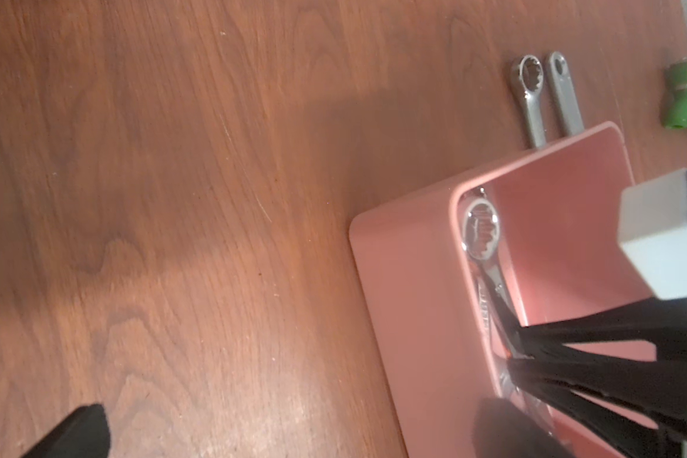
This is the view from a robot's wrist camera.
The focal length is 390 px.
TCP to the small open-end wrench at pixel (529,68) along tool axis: 0.279 m
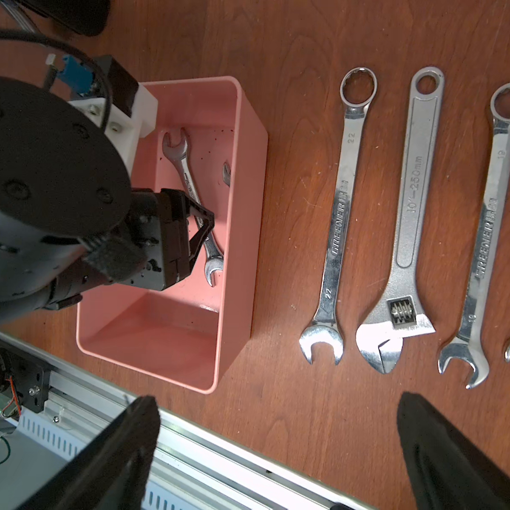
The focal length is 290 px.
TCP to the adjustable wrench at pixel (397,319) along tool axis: 0.140 m
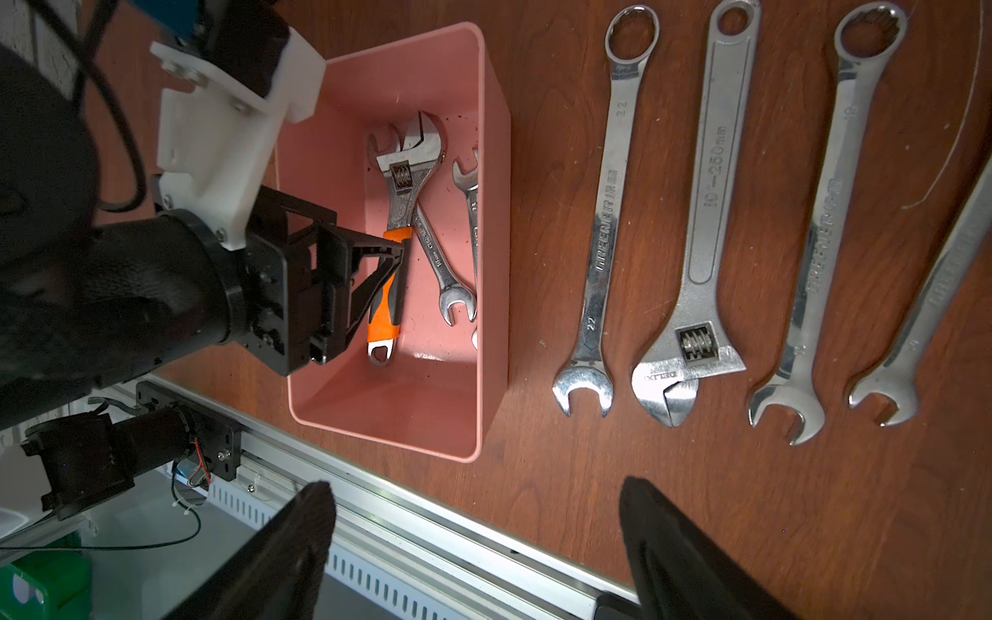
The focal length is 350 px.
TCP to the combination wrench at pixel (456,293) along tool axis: 0.199 m
